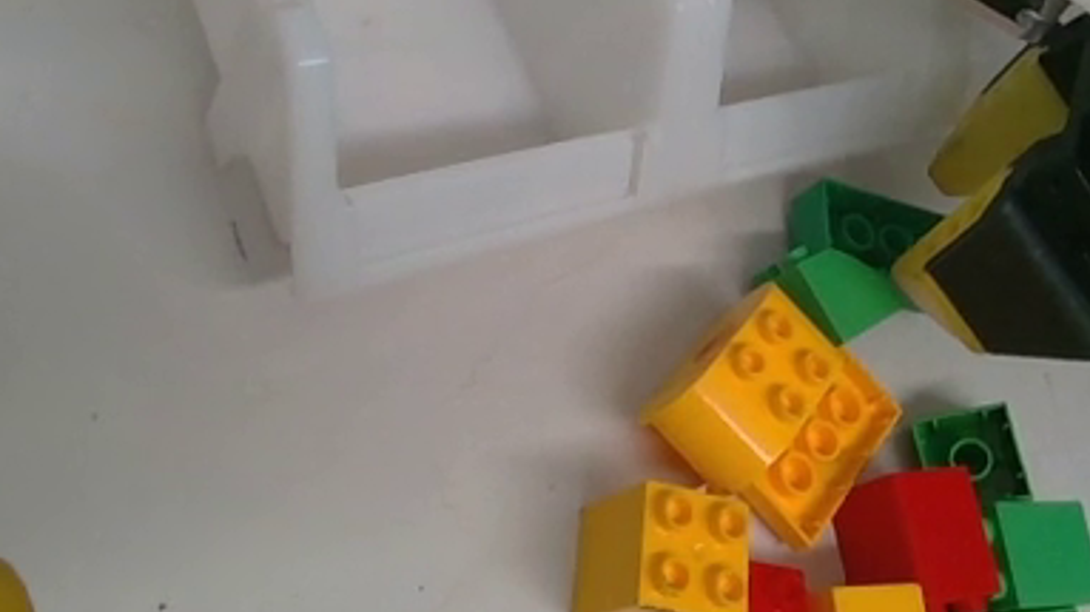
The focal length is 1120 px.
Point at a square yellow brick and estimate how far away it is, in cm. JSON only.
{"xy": [738, 399], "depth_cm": 30.9}
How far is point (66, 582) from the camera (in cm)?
25.2
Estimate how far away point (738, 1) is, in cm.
43.5
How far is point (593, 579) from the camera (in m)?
0.30
